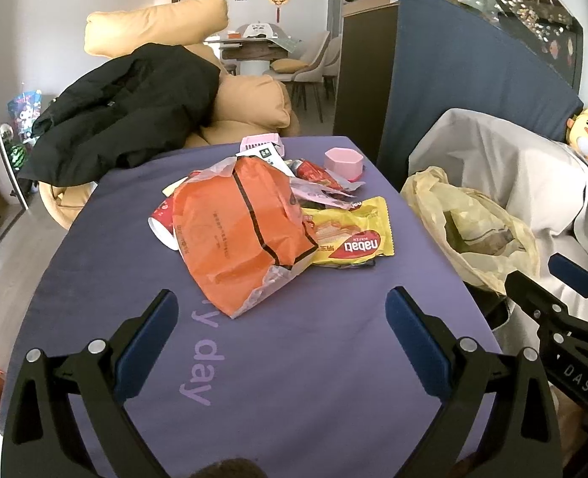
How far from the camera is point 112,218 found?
0.326 meters

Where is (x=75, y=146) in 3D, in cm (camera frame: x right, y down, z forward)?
(-47.6, -19.4, 38.9)

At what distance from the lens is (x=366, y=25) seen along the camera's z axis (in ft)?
1.673

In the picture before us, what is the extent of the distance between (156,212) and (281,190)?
0.142 metres

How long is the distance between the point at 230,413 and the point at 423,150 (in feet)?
2.113

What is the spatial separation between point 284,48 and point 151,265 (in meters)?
2.438

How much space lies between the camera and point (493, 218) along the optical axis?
1.170 feet

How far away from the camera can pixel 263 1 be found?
2.728 m

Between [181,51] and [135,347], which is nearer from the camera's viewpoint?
[135,347]

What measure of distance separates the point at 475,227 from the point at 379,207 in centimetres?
20.8

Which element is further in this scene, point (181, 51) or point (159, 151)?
point (181, 51)

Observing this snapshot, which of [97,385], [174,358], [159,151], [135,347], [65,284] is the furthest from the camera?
[159,151]

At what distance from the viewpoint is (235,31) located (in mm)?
2208

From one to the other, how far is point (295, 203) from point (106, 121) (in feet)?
1.774

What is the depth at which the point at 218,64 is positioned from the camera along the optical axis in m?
0.841

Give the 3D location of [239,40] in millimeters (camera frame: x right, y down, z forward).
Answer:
(-530, -1992, 2019)

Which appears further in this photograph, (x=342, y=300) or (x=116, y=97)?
(x=116, y=97)

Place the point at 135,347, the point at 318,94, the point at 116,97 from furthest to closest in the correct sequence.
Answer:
the point at 318,94 → the point at 116,97 → the point at 135,347

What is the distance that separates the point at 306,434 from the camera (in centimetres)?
14.7

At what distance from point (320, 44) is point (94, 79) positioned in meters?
1.993

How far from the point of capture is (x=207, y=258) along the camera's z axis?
9.31 inches

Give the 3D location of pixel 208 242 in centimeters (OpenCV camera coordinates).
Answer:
(-8.3, 0.4, 24.4)

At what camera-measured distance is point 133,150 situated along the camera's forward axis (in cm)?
42.7
